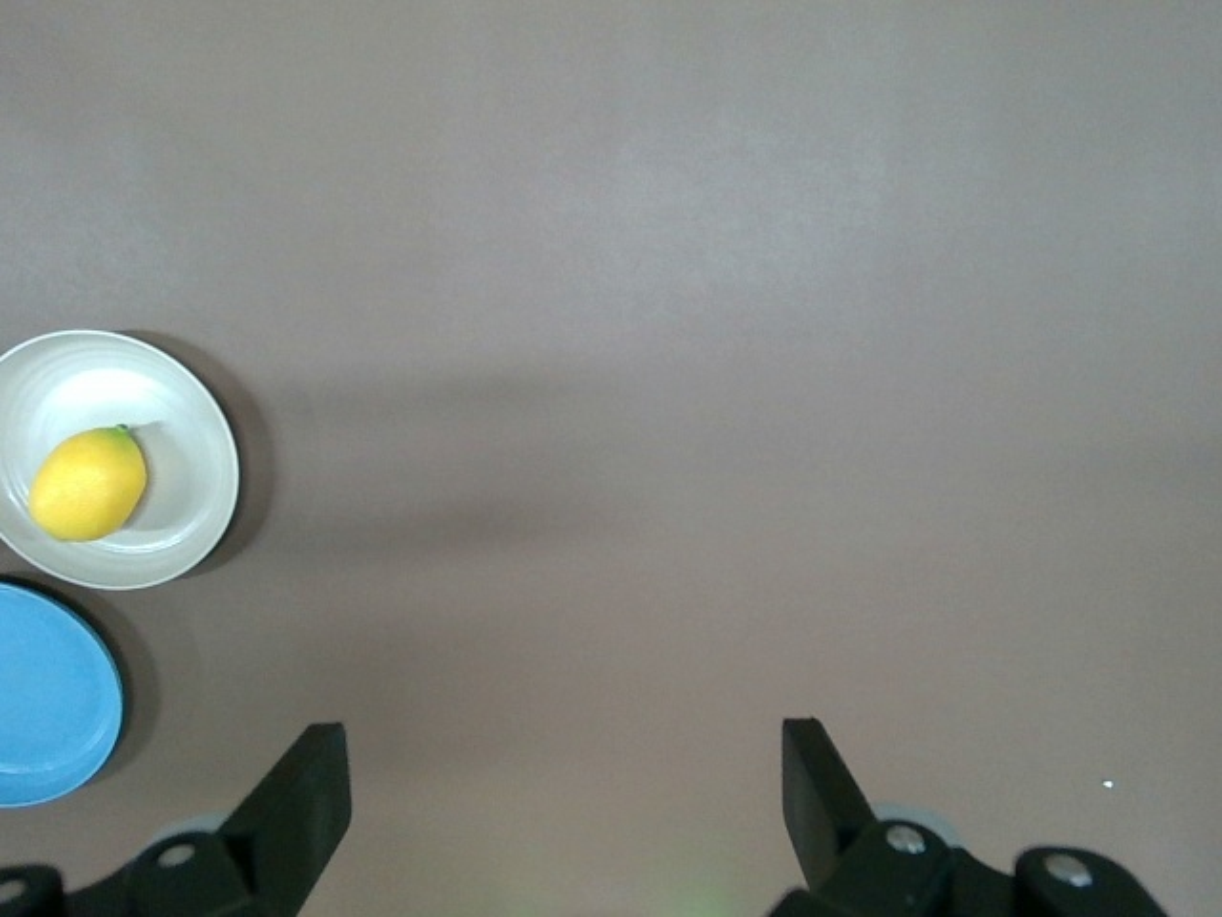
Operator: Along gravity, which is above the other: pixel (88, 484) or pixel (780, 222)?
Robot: pixel (88, 484)
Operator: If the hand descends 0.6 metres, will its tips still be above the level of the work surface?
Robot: no
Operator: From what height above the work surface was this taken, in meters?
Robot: 0.57 metres
